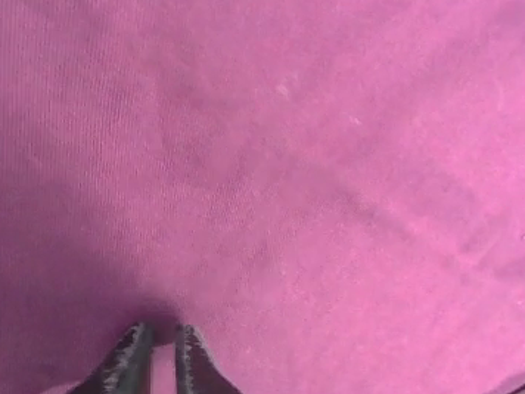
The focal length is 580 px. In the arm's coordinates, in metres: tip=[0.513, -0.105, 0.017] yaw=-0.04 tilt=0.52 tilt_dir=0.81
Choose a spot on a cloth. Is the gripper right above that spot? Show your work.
Cloth: pixel (326, 120)
Where the gripper would land: (159, 325)
Error right in the picture ~ 0.045 m
Error up in the picture ~ 0.050 m
Picture right, in the arm's axes = (cos(yaw), sin(yaw)) = (cos(-0.04), sin(-0.04)) = (0.999, -0.040)
Picture up, in the arm's axes = (-sin(yaw), cos(yaw)) = (0.040, 0.999)
Move = error right * picture right + error up * picture up = 0.045 * (0.999, -0.040) + 0.050 * (0.040, 0.999) = (0.047, 0.048) m
Goal = tip + move = (0.513, -0.105) + (0.047, 0.048) = (0.560, -0.057) m
Length of the move = sqrt(0.047**2 + 0.048**2) = 0.067 m
Lined up (within 0.02 m)? 0.067 >= 0.02, so no
